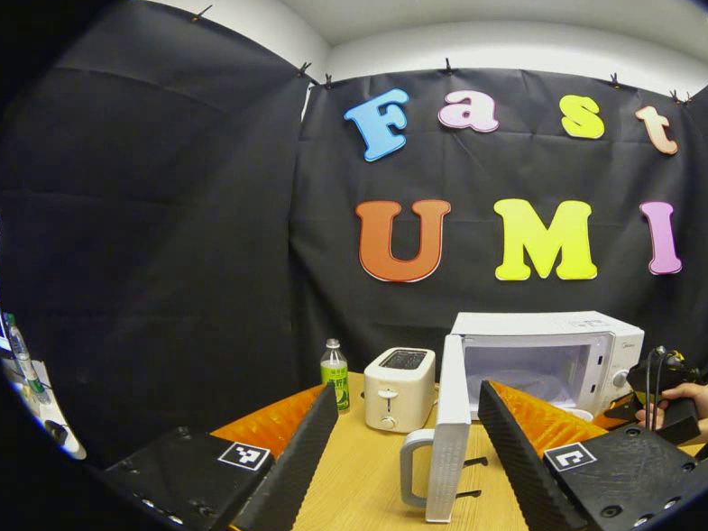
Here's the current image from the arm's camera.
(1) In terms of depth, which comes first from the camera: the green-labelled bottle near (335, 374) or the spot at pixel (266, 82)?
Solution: The green-labelled bottle near (335, 374)
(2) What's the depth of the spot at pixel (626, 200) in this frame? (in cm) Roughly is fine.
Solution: 59 cm
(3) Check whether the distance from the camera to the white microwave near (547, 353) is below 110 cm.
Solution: Yes
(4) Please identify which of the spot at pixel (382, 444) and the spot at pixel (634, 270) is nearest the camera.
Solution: The spot at pixel (382, 444)
